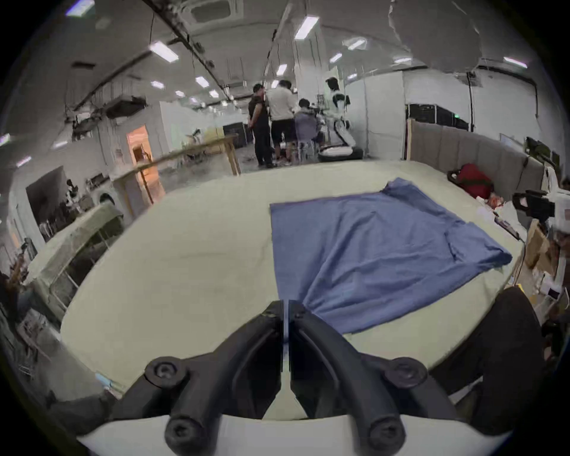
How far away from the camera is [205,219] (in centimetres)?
58.0

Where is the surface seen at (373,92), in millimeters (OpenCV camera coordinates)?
(1687, -2602, 2223)

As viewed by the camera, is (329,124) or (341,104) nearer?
(341,104)

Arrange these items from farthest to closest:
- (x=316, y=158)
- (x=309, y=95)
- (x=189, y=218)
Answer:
(x=309, y=95)
(x=316, y=158)
(x=189, y=218)

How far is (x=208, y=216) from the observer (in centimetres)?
59.6

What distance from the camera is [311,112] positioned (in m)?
2.42

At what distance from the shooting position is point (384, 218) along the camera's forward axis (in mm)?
444

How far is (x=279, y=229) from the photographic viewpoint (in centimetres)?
45.5

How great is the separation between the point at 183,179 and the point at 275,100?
3.36m

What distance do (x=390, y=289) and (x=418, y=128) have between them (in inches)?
55.84

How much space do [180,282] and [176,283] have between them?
0.01 meters

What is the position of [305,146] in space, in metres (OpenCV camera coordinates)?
(0.397, -1.651, 3.136)

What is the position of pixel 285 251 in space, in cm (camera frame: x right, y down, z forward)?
(0.0, 5.1, 37.8)

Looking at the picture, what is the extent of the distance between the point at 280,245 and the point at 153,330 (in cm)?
33.9

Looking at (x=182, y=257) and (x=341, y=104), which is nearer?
(x=182, y=257)

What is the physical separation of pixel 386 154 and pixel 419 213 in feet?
9.69

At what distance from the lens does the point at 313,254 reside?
35.4 cm

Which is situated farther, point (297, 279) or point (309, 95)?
point (309, 95)

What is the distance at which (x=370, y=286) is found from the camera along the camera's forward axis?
0.27 meters

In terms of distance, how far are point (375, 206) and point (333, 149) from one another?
2296mm

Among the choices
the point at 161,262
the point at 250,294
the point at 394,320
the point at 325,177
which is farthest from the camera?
the point at 325,177

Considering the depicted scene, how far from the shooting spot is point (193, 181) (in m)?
3.56

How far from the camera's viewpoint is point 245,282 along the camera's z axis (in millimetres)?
316
